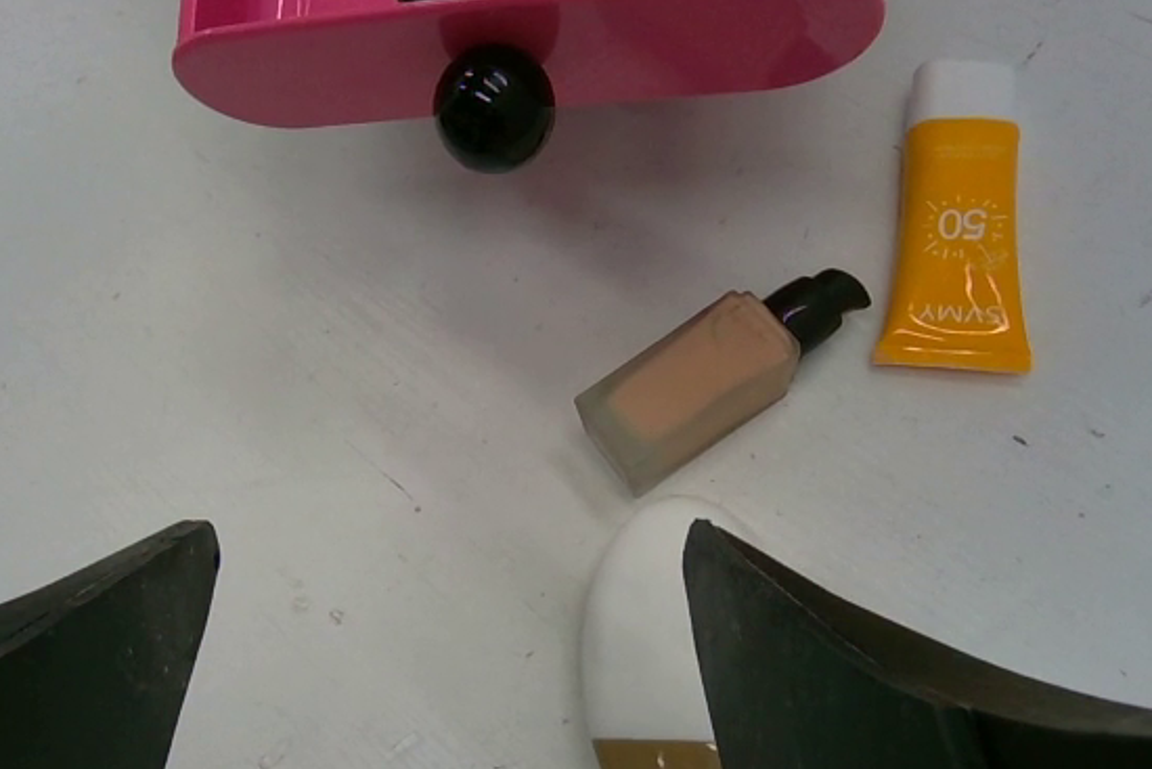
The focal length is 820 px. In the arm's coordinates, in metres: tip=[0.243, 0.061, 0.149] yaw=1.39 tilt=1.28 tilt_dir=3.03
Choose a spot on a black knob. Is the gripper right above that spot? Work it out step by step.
Black knob: at (493, 107)
Where the gripper would land: (554, 654)
Gap right in the picture ≈ 0.007 m, after correcting for the viewing angle (in raw pixels, the point is left of the landing spot)
Gap up in the picture ≈ 0.108 m
Picture right, in the arm's axes = (cos(yaw), sin(yaw)) = (cos(1.39), sin(1.39)) = (0.180, 0.984)
Picture up, in the arm's axes = (-sin(yaw), cos(yaw)) = (-0.984, 0.180)
Move = gap right * picture right + gap up * picture up = 0.007 * (0.180, 0.984) + 0.108 * (-0.984, 0.180) = (-0.105, 0.026) m
New position = tip + move = (0.243, 0.061) + (-0.105, 0.026) = (0.138, 0.087) m
Distance to move = sqrt((-0.105)^2 + 0.026^2) = 0.108 m
Lined up (within 0.02 m)? 0.108 >= 0.02, so no
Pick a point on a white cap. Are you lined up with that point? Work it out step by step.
White cap: at (964, 91)
Where the gripper would land: (554, 654)
Gap right in the picture ≈ 0.154 m
Gap up in the picture ≈ 0.186 m
Picture right, in the arm's axes = (cos(yaw), sin(yaw)) = (cos(1.39), sin(1.39)) = (0.180, 0.984)
Picture up, in the arm's axes = (-sin(yaw), cos(yaw)) = (-0.984, 0.180)
Move = gap right * picture right + gap up * picture up = 0.154 * (0.180, 0.984) + 0.186 * (-0.984, 0.180) = (-0.155, 0.185) m
New position = tip + move = (0.243, 0.061) + (-0.155, 0.185) = (0.088, 0.246) m
Distance to move = sqrt((-0.155)^2 + 0.185^2) = 0.241 m
Lined up (within 0.02 m)? 0.241 >= 0.02, so no
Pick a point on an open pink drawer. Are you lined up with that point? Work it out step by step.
Open pink drawer: at (524, 34)
Where the gripper would land: (554, 654)
Gap right in the picture ≈ 0.015 m, after correcting for the viewing angle (in raw pixels, the point is left of the landing spot)
Gap up in the picture ≈ 0.127 m
Picture right, in the arm's axes = (cos(yaw), sin(yaw)) = (cos(1.39), sin(1.39)) = (0.180, 0.984)
Picture up, in the arm's axes = (-sin(yaw), cos(yaw)) = (-0.984, 0.180)
Move = gap right * picture right + gap up * picture up = 0.015 * (0.180, 0.984) + 0.127 * (-0.984, 0.180) = (-0.122, 0.038) m
New position = tip + move = (0.243, 0.061) + (-0.122, 0.038) = (0.121, 0.099) m
Distance to move = sqrt((-0.122)^2 + 0.038^2) = 0.128 m
Lined up (within 0.02 m)? 0.128 >= 0.02, so no
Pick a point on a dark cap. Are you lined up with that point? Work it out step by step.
Dark cap: at (820, 309)
Where the gripper would land: (554, 654)
Gap right in the picture ≈ 0.094 m
Gap up in the picture ≈ 0.104 m
Picture right, in the arm's axes = (cos(yaw), sin(yaw)) = (cos(1.39), sin(1.39)) = (0.180, 0.984)
Picture up, in the arm's axes = (-sin(yaw), cos(yaw)) = (-0.984, 0.180)
Move = gap right * picture right + gap up * picture up = 0.094 * (0.180, 0.984) + 0.104 * (-0.984, 0.180) = (-0.085, 0.111) m
New position = tip + move = (0.243, 0.061) + (-0.085, 0.111) = (0.158, 0.172) m
Distance to move = sqrt((-0.085)^2 + 0.111^2) = 0.140 m
Lined up (within 0.02 m)? 0.140 >= 0.02, so no
